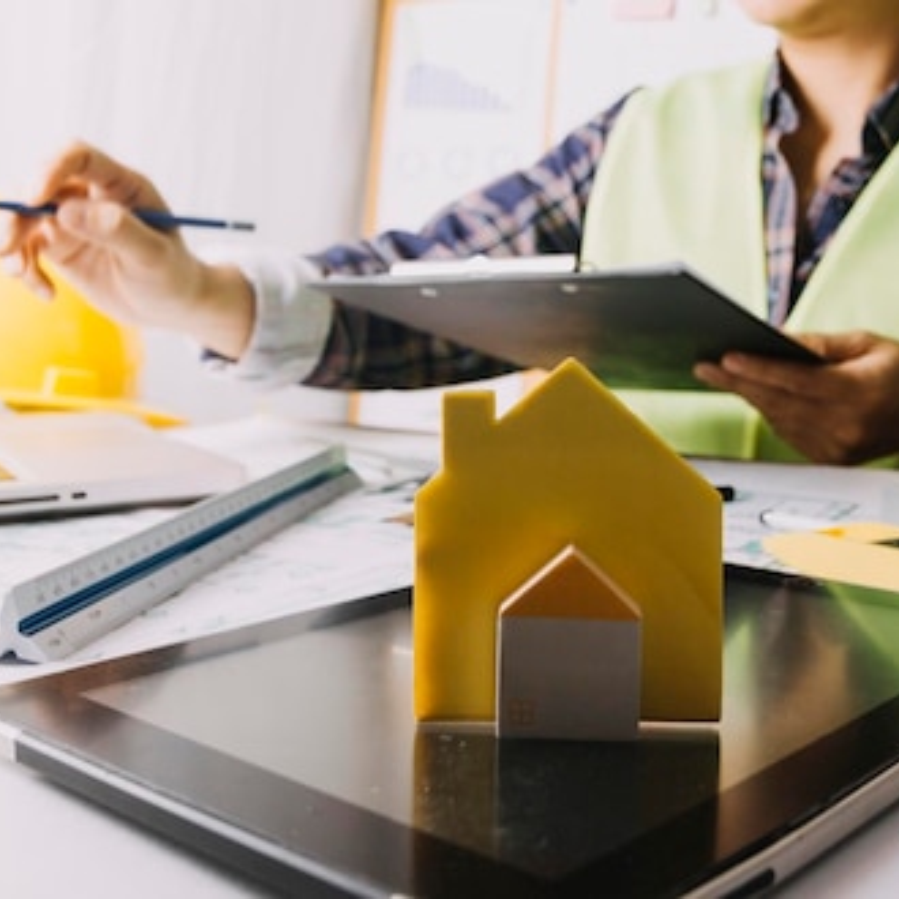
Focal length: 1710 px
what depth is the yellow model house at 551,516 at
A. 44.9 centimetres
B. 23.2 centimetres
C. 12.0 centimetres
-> A. 44.9 centimetres
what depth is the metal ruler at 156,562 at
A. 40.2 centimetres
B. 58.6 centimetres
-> B. 58.6 centimetres
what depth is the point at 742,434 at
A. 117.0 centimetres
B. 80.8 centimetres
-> A. 117.0 centimetres
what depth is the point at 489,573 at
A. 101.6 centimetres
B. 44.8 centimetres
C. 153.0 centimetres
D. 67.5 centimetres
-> B. 44.8 centimetres
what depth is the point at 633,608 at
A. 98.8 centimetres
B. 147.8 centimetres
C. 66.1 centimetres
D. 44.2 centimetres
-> D. 44.2 centimetres
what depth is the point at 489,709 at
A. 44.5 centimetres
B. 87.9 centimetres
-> A. 44.5 centimetres
